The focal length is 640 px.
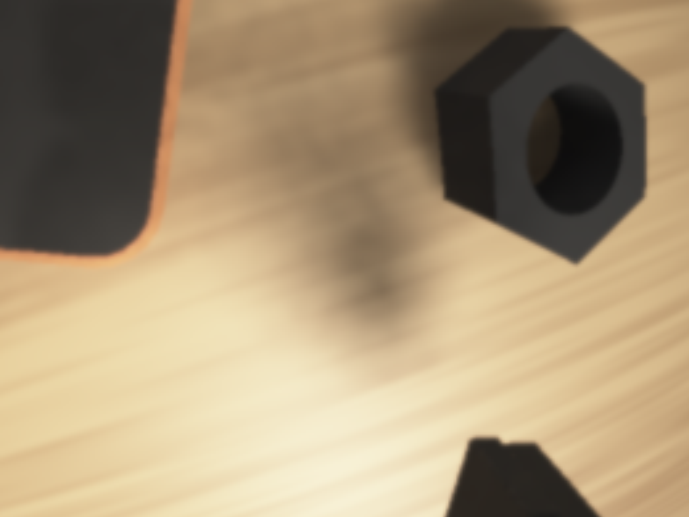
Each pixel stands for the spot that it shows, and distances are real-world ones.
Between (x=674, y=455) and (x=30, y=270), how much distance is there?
165mm

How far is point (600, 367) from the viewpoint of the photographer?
5.32 inches

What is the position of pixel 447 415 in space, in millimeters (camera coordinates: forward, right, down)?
(124, 21, 30)

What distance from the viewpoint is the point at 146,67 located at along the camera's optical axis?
7.9 cm

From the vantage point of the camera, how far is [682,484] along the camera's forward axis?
0.539 ft

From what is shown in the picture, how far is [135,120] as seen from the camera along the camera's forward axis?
0.265 feet

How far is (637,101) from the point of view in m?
0.097

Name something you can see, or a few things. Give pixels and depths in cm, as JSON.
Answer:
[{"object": "nut", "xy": [587, 151], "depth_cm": 10.7}]

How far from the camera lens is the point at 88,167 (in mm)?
80

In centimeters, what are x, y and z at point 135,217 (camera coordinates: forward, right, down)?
(8.4, -2.9, -0.6)

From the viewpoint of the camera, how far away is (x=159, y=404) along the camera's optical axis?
103 mm

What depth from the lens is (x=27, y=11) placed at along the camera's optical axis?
7.2 cm
